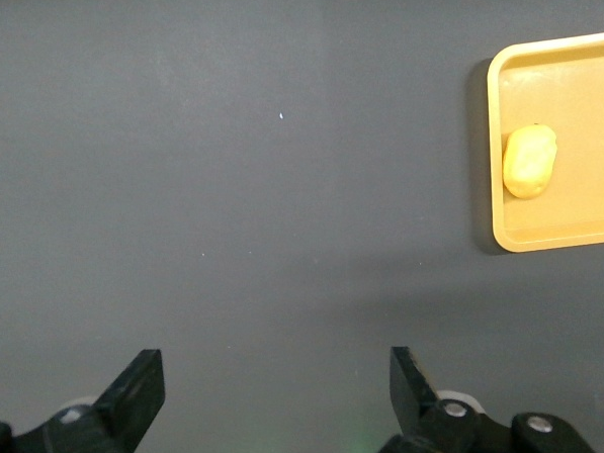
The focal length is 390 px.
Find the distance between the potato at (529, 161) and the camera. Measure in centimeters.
48.2

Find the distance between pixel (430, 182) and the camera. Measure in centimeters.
53.8

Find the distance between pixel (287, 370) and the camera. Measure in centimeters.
59.2

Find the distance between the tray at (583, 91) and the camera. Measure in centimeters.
51.0

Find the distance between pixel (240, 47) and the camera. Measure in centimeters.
50.8

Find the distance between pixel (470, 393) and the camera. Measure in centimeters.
59.5

